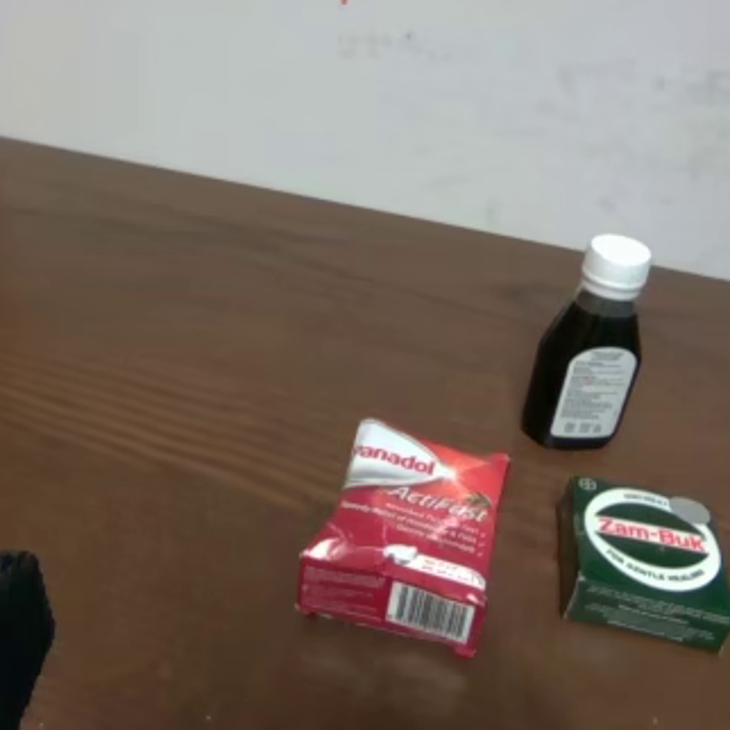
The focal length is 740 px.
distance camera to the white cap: 33.5 centimeters.
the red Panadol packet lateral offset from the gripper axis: 0.7 centimeters to the right.
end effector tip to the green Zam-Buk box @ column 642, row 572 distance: 22.6 centimeters.
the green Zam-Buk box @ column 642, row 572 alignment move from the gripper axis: 10.3 centimeters to the right, 14.1 centimeters down.
